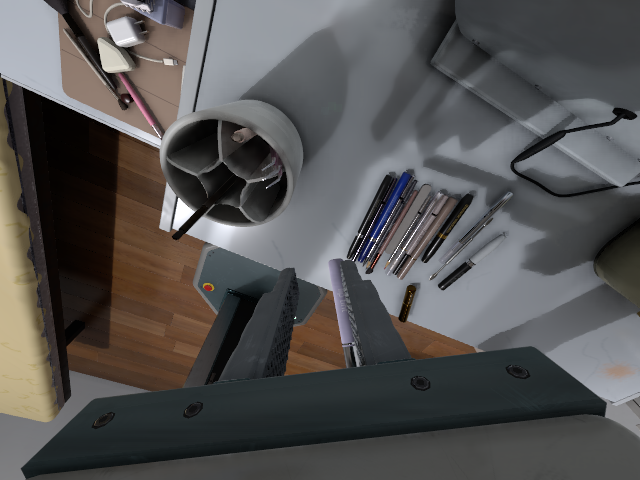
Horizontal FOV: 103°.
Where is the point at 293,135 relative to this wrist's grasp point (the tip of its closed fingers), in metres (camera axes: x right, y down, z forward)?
(-0.026, -0.134, 0.047)

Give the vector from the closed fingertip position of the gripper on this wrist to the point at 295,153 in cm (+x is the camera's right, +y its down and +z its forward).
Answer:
(-2.2, -11.2, 3.2)

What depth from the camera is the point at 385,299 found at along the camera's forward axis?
426mm

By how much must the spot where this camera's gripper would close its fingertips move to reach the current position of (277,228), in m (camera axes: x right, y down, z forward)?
(-0.060, -0.047, 0.154)

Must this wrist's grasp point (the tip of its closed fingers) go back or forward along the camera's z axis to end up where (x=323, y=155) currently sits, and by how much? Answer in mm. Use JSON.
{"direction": "forward", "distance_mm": 97}

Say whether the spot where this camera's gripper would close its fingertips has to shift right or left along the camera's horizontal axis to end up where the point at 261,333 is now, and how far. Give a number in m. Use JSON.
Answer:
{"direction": "left", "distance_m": 0.026}

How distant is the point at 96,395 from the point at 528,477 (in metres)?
2.85

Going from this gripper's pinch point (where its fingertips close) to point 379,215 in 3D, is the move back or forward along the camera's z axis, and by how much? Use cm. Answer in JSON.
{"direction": "forward", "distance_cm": 13.1}

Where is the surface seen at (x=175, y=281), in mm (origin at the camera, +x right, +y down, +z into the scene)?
(-820, 236, 1447)

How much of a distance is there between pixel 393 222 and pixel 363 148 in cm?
10.6

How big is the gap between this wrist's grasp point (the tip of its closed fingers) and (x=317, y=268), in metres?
0.19

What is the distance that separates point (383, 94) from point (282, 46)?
0.11m

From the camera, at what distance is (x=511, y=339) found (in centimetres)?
46.7

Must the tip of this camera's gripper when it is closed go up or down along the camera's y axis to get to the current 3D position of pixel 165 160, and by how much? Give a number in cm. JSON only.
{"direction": "up", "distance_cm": 9.4}

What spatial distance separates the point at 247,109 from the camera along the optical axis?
0.21 meters

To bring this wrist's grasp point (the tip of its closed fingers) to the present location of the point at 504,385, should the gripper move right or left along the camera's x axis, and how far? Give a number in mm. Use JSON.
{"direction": "right", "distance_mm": 44}

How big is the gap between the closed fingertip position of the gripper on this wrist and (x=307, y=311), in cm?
99.9

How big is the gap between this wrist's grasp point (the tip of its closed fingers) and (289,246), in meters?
0.18

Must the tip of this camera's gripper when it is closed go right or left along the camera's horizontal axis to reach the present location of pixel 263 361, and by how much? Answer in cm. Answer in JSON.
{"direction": "left", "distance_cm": 2.1}

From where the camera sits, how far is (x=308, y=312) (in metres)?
1.16
